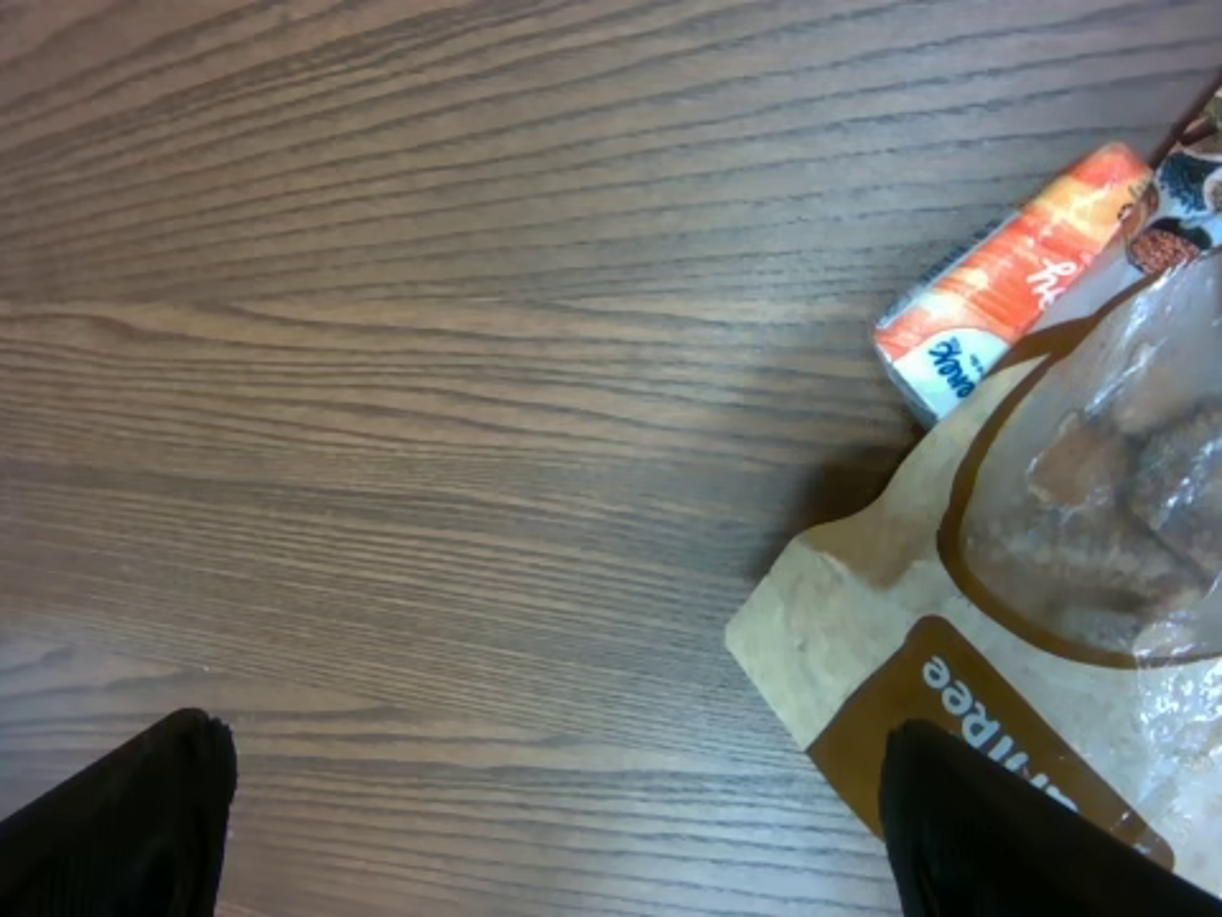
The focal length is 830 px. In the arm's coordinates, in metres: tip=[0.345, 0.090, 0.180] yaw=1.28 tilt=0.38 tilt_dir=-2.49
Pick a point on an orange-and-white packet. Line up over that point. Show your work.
Orange-and-white packet: at (945, 332)
Going straight down, the gripper lands at: (752, 448)
Error right in the image ≈ 0.052 m
Error up in the image ≈ 0.040 m
Image right, in the arm's axes = (cos(yaw), sin(yaw)) = (cos(1.28), sin(1.28)) = (0.287, 0.958)
Image up, in the arm's axes = (-sin(yaw), cos(yaw)) = (-0.958, 0.287)
Move = error right · image right + error up · image up = 0.052 · (0.287, 0.958) + 0.040 · (-0.958, 0.287) = (-0.023, 0.061) m
New position = tip + move = (0.345, 0.090) + (-0.023, 0.061) = (0.322, 0.151) m
Length of the move = √((-0.023)² + 0.061²) = 0.065 m
Lined up already (within 0.02 m)? 0.065 ≥ 0.02, so no
